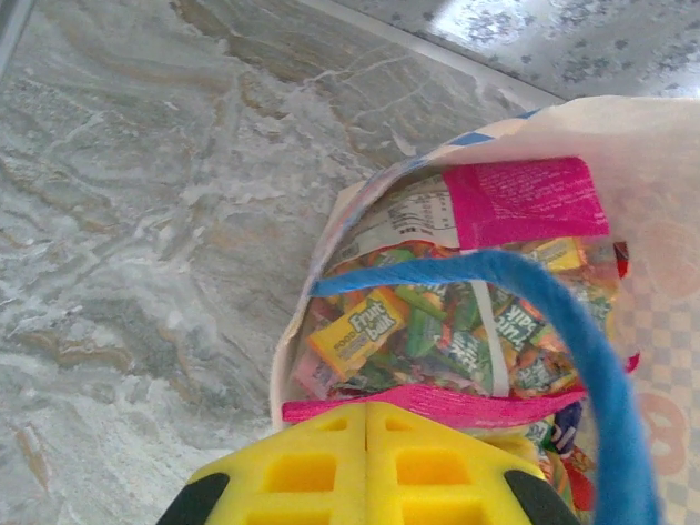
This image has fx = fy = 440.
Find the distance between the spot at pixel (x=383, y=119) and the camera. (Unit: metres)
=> The depth is 0.424 metres.
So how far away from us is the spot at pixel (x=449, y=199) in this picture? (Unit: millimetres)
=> Close to 243 millimetres.
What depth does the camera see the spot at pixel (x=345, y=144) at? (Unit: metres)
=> About 0.412 metres from the camera.
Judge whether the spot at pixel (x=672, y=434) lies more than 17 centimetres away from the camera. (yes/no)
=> yes
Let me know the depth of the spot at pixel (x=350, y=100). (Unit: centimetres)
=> Looks like 41.8 centimetres.
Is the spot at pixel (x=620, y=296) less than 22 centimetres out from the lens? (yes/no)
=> no
